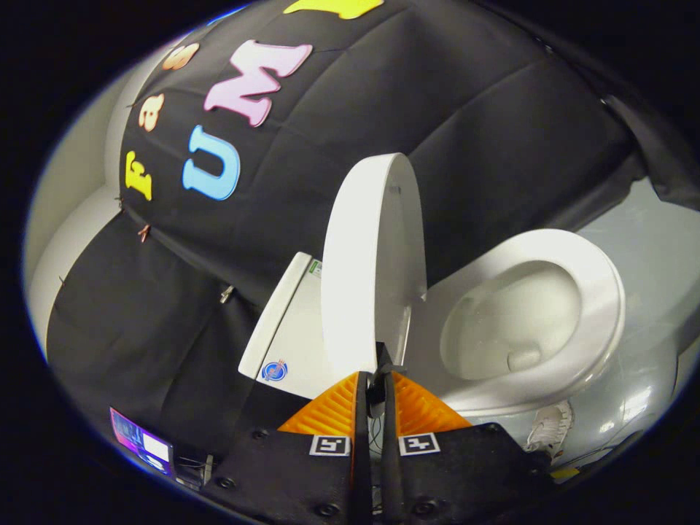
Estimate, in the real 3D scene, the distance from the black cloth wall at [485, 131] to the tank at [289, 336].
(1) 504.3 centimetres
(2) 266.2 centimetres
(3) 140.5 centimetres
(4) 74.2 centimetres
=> 4
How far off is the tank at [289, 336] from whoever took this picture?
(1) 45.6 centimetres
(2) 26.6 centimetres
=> 1
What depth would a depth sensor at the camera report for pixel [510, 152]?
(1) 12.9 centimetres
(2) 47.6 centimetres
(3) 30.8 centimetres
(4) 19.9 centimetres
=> 2
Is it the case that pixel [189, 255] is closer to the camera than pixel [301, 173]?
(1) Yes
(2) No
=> 2
